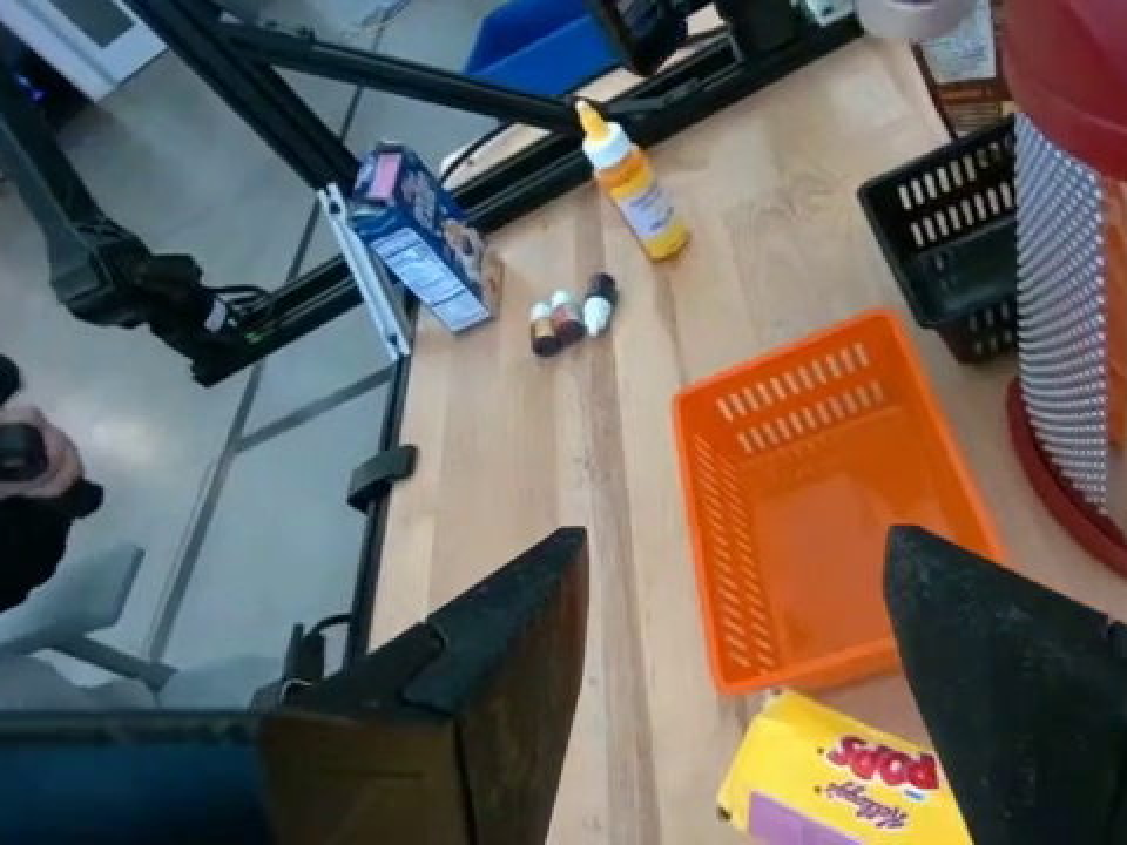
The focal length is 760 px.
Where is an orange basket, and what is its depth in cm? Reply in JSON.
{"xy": [822, 461], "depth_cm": 37.8}
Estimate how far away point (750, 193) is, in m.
0.526
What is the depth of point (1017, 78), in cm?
19.3
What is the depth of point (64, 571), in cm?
85.2
